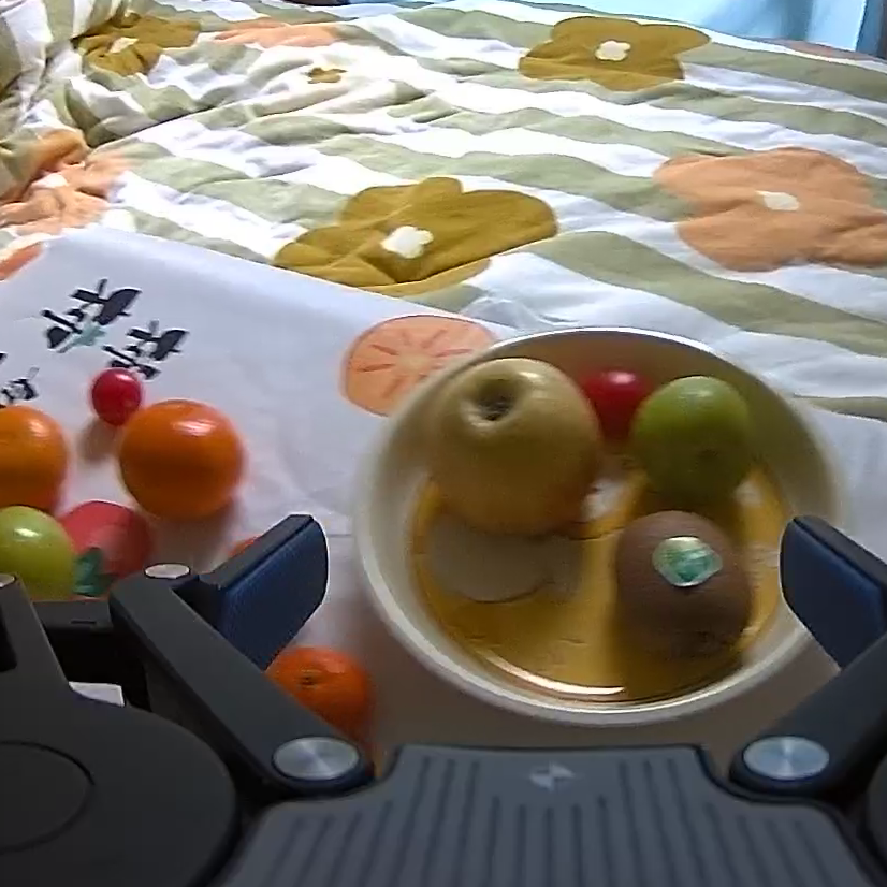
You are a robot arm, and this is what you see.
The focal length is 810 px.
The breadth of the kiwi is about 5 centimetres.
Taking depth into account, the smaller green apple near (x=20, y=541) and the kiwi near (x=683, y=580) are 27 centimetres apart.
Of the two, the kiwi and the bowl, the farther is the bowl.
